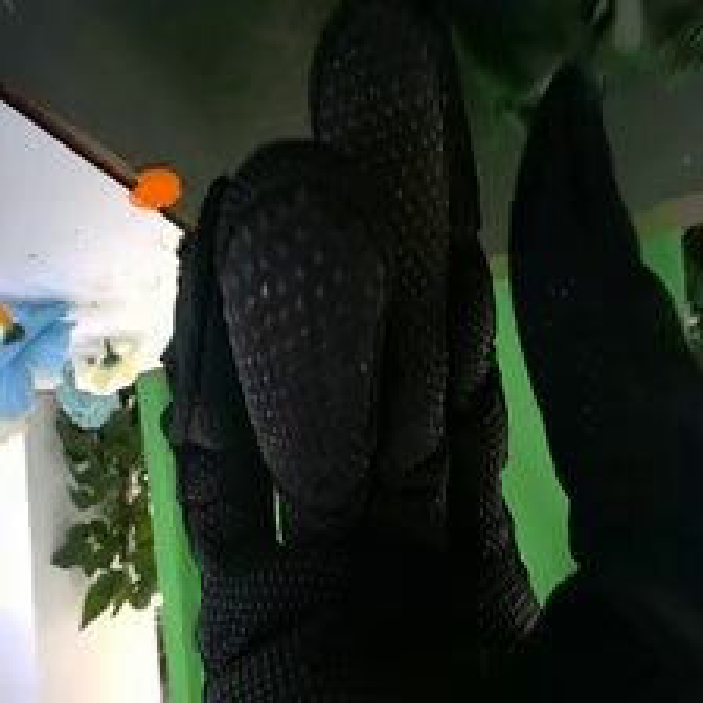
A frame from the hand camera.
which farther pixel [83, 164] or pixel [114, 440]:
Pixel [114, 440].
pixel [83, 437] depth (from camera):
2.5 m.
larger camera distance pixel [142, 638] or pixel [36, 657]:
Pixel [142, 638].
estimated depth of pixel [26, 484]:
2.4 m.
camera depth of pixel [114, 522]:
2.7 m.
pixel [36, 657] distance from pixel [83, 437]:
0.8 m.
